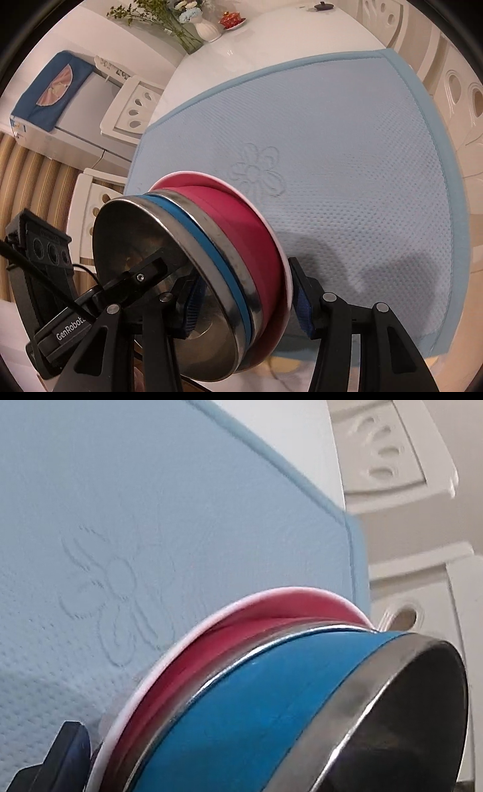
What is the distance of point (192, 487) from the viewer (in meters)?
0.333

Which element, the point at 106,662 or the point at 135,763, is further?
the point at 106,662

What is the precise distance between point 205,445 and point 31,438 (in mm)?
175

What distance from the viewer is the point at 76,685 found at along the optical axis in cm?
20.7

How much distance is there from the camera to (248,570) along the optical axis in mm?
349

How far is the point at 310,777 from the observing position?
6.7 centimetres

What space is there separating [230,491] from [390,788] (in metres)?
0.291

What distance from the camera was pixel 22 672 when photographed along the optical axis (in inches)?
7.33

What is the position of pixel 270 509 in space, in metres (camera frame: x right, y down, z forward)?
(0.031, -0.088, 0.407)

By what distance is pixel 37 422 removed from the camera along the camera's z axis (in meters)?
0.243

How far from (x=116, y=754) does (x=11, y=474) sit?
204mm

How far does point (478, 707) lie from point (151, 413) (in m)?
0.497

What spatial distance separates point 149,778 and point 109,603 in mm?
170

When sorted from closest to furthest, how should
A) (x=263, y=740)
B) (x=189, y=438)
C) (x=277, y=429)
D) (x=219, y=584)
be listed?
(x=263, y=740), (x=219, y=584), (x=189, y=438), (x=277, y=429)

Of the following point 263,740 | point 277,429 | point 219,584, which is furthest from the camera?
point 277,429

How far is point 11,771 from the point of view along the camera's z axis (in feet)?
0.535

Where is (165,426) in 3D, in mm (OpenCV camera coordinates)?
(-63, -153, 338)

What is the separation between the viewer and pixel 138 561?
267 millimetres

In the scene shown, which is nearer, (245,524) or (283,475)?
(245,524)

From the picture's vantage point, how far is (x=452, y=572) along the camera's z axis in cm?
51.9

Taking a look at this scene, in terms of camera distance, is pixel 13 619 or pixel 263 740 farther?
pixel 13 619

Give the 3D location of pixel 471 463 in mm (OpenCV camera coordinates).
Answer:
(739, -419, 1081)

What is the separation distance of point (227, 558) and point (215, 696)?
0.247m
